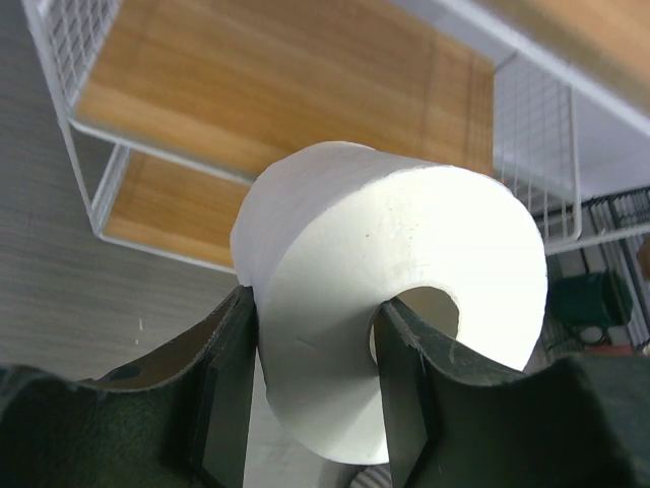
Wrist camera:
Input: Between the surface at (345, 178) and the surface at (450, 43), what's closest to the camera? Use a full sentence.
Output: Between the surface at (450, 43) and the surface at (345, 178), the nearer to the camera turns out to be the surface at (345, 178).
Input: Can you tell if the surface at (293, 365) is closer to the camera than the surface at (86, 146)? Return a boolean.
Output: True
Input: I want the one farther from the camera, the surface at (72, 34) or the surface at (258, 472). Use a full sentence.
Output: Of the surface at (72, 34) and the surface at (258, 472), the one with the larger depth is the surface at (258, 472).
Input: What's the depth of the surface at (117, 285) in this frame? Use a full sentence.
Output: Measured from the camera, the surface at (117, 285) is 421 mm away.
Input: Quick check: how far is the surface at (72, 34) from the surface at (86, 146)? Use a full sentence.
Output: The 3D distance between the surface at (72, 34) and the surface at (86, 146) comes to 291 mm.
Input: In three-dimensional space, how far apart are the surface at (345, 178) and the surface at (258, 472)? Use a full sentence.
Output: The estimated distance from the surface at (258, 472) to the surface at (345, 178) is 421 mm.
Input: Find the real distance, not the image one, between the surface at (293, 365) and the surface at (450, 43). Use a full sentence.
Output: Going straight from the surface at (293, 365) to the surface at (450, 43) covers 326 mm.
